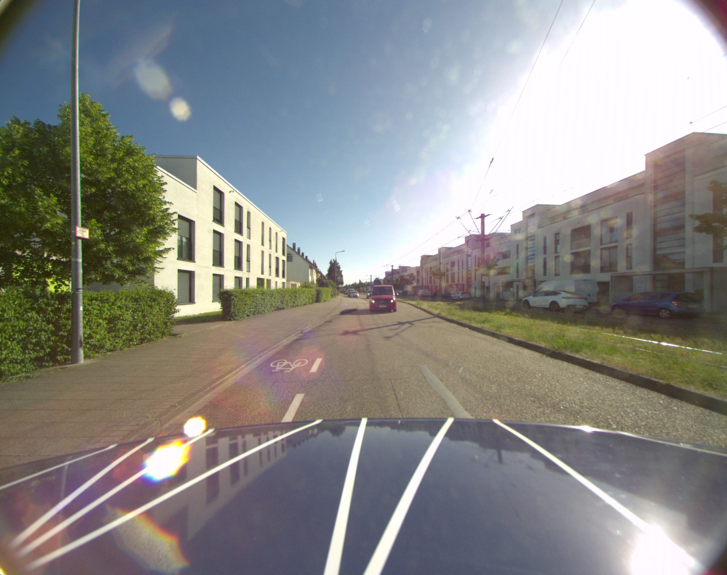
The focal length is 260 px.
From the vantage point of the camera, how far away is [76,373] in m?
4.76

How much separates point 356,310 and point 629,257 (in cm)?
2539

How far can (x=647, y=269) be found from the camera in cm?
1900

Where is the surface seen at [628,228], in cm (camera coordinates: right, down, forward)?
(2407, -560, 2330)

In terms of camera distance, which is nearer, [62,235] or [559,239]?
[62,235]

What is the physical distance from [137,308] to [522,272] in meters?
43.1

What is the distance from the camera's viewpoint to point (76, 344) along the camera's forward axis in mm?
4866

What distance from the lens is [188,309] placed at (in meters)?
13.8

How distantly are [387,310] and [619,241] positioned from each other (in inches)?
931

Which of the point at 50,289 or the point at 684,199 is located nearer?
the point at 50,289

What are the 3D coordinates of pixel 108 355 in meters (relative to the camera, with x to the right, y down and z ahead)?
(-5.91, 1.51, 5.89)

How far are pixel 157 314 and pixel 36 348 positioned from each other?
2.74 metres

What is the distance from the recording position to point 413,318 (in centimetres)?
1385

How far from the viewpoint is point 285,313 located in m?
16.3

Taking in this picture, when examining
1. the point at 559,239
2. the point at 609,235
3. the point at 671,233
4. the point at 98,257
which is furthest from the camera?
the point at 559,239

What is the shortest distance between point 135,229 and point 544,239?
132 ft

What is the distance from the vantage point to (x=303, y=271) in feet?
166

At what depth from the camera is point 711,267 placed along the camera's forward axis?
622 inches

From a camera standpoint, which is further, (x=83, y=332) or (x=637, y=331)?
(x=637, y=331)

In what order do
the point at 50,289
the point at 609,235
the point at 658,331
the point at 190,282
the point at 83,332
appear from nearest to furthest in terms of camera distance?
1. the point at 83,332
2. the point at 50,289
3. the point at 658,331
4. the point at 190,282
5. the point at 609,235

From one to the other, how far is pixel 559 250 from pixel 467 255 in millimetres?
24173

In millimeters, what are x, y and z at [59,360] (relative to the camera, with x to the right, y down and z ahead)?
(-5754, 1317, 4813)

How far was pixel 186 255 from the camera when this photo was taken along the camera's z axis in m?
14.2
